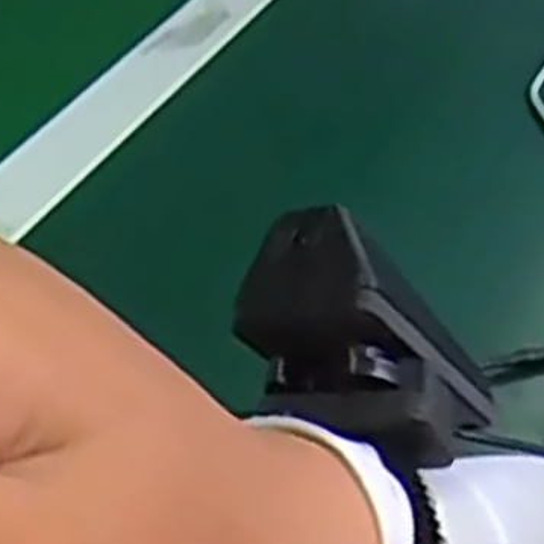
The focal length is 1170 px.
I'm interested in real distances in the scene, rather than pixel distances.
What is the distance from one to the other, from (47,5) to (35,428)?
76.0 centimetres

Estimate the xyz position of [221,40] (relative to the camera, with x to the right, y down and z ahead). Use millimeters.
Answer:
(-30, -141, 711)

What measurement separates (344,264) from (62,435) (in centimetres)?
10.1

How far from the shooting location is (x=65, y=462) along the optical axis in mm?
145

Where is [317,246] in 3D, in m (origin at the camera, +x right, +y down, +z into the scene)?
(0.009, -0.005, 0.242)

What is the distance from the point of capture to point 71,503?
0.144 m

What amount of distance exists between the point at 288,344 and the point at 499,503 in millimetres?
87

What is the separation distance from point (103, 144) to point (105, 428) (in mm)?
622

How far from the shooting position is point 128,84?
71.7 cm

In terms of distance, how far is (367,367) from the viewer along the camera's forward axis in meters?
0.235

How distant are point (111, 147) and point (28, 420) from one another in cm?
62.5

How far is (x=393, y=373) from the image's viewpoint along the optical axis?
0.779 feet

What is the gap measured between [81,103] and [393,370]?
53.6cm

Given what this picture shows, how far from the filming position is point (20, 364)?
0.146 m

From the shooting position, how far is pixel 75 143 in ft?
2.487

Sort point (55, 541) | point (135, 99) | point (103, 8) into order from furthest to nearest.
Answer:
point (103, 8)
point (135, 99)
point (55, 541)

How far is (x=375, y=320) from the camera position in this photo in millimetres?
234

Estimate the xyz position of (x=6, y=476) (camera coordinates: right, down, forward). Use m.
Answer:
(-0.033, 0.025, 0.145)

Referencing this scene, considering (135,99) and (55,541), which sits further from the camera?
(135,99)

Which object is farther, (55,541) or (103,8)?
(103,8)

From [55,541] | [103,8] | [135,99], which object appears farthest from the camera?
[103,8]

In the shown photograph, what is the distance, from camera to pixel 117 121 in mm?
742
